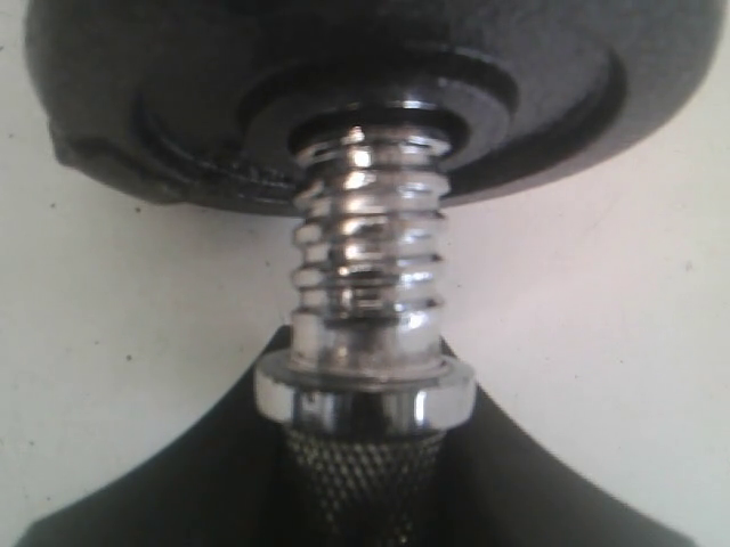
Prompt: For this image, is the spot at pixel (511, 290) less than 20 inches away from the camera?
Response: Yes

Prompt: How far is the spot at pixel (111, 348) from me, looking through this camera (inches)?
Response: The depth is 5.1 inches.

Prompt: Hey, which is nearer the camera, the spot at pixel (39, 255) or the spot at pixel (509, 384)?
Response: The spot at pixel (39, 255) is nearer.

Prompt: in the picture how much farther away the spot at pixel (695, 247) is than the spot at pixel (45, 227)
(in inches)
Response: It's 2.9 inches farther away.

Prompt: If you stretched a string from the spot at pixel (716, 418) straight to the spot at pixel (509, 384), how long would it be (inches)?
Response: Best guess: 3.4 inches.

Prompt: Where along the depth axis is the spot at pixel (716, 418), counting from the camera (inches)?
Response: Around 7.7 inches.

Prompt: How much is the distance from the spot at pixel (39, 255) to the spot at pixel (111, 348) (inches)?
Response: Best guess: 1.0 inches.

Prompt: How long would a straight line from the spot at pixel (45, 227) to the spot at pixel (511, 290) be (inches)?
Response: The distance is about 5.0 inches.

